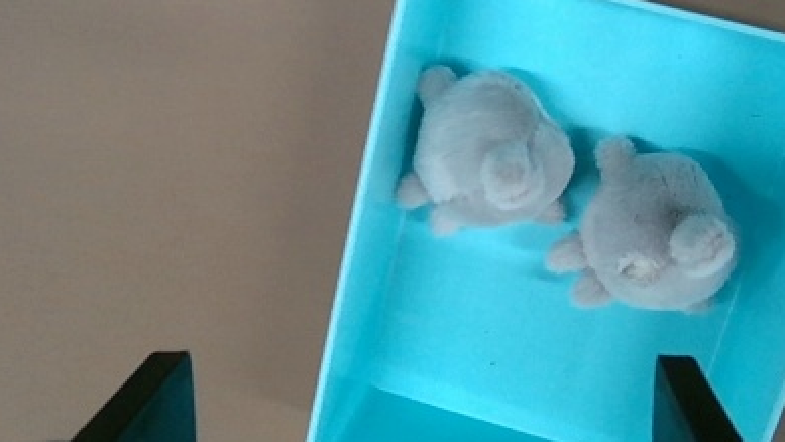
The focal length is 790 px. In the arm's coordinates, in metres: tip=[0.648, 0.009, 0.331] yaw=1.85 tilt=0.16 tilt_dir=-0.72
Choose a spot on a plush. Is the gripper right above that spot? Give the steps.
Plush: at (491, 158)
Spot straight below the gripper: (518, 139)
Offset right in the picture ≈ -0.014 m
Offset up in the picture ≈ -0.009 m
Picture right, in the arm's axes = (cos(yaw), sin(yaw)) = (cos(1.85), sin(1.85)) = (-0.276, 0.961)
Picture up, in the arm's axes = (-sin(yaw), cos(yaw)) = (-0.961, -0.276)
Move = offset right × picture right + offset up × picture up = -0.014 × (-0.276, 0.961) + (-0.009) × (-0.961, -0.276) = (0.013, -0.011) m
Target = tip + move = (0.648, 0.009) + (0.013, -0.011) = (0.661, -0.002) m
Length of the move = √(0.013² + (-0.011)²) = 0.017 m
Lined up (within 0.02 m)? 0.017 < 0.02, so yes
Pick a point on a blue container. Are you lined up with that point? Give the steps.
Blue container: at (481, 404)
Spot straight below the gripper: (518, 139)
Offset right in the picture ≈ -0.034 m
Offset up in the picture ≈ -0.207 m
Picture right, in the arm's axes = (cos(yaw), sin(yaw)) = (cos(1.85), sin(1.85)) = (-0.276, 0.961)
Picture up, in the arm's axes = (-sin(yaw), cos(yaw)) = (-0.961, -0.276)
Move = offset right × picture right + offset up × picture up = -0.034 × (-0.276, 0.961) + (-0.207) × (-0.961, -0.276) = (0.208, 0.024) m
Target = tip + move = (0.648, 0.009) + (0.208, 0.024) = (0.856, 0.033) m
Length of the move = √(0.208² + 0.024²) = 0.209 m
Lined up (within 0.02 m)? 0.209 ≥ 0.02, so no
